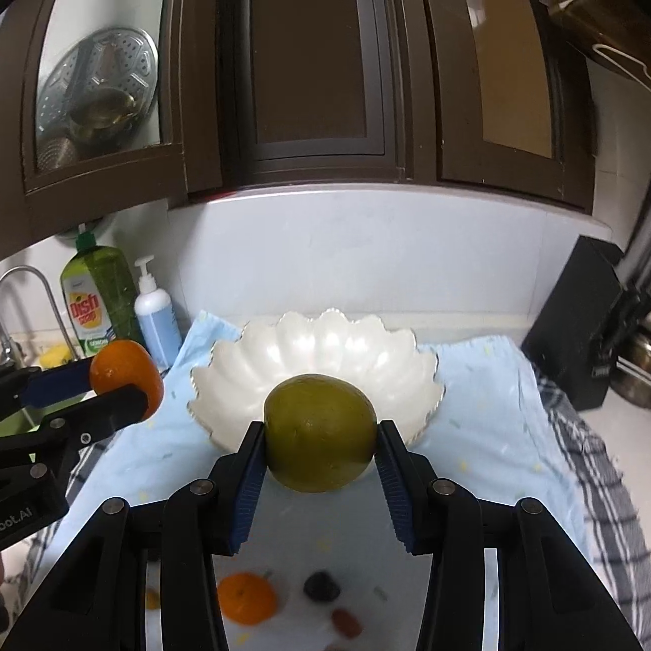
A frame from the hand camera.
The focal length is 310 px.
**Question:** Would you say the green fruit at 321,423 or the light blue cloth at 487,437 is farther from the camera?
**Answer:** light blue cloth

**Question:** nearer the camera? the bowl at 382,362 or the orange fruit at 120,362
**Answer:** orange fruit

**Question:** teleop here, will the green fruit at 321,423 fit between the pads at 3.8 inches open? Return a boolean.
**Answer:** True

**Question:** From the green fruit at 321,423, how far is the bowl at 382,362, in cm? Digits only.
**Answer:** 31.4

